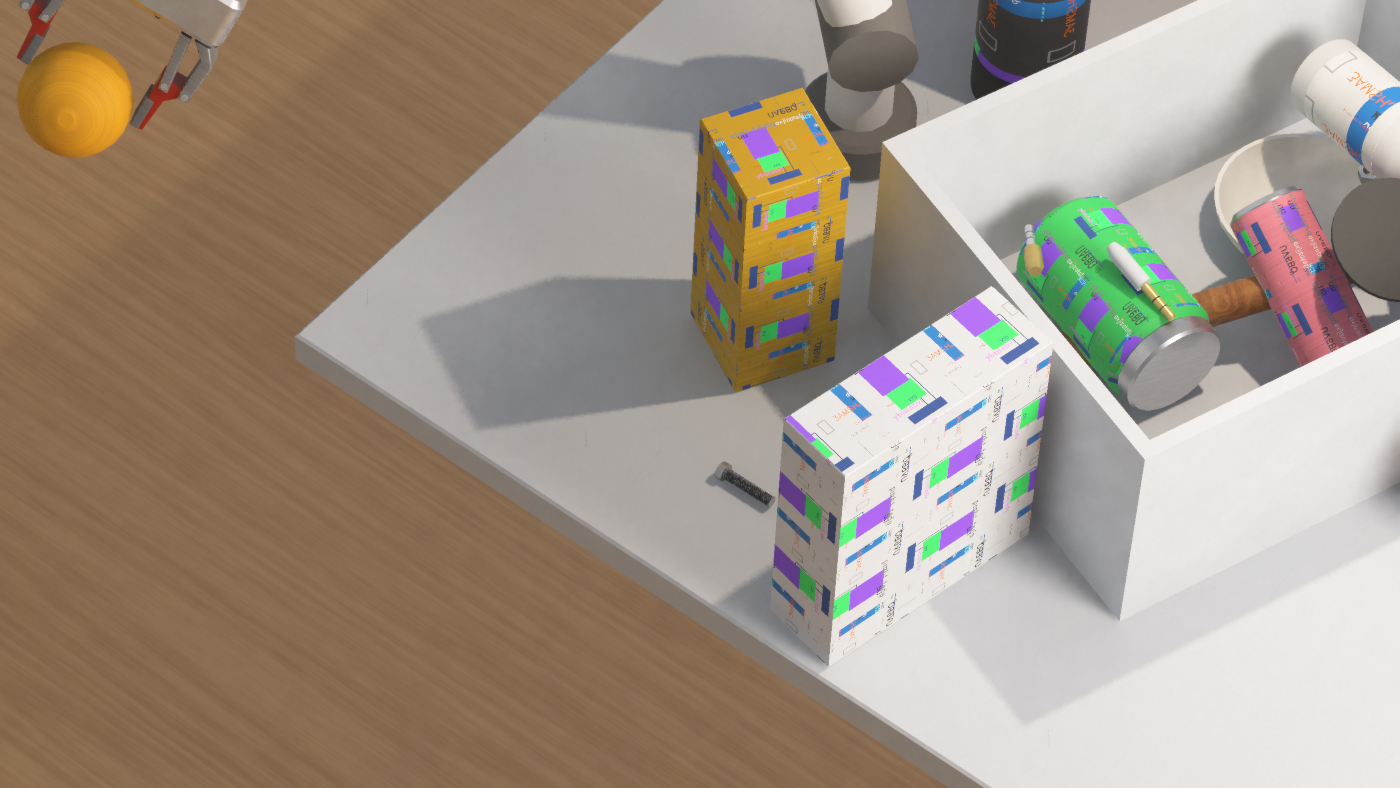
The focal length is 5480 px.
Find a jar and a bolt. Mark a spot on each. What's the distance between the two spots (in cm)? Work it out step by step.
Jar: at (1116, 309), depth ~ 358.6 cm
Bolt: at (743, 484), depth ~ 357.2 cm
Offset across the image ~ 26.9 cm
Depth offset = 358.6 - 357.2 = 1.4 cm
Total distance = sqrt(offset across the image**2 + depth offset**2) = sqrt(26.9**2 + 1.4**2) = 26.9 cm
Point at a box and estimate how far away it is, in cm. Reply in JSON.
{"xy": [768, 239], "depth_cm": 351.7}
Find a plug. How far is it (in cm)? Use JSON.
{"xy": [1032, 253], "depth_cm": 359.9}
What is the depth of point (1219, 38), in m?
3.659
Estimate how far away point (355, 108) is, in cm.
494.5
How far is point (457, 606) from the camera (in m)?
4.604
